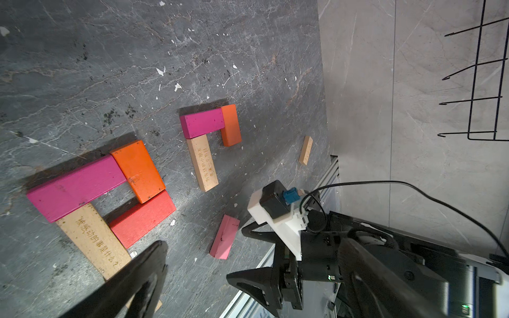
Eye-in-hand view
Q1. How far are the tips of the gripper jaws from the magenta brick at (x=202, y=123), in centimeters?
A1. 18.3 cm

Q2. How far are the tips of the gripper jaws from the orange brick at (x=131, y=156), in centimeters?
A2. 15.8 cm

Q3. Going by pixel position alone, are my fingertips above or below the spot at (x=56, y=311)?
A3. above

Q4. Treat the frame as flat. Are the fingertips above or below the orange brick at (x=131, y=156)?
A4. below

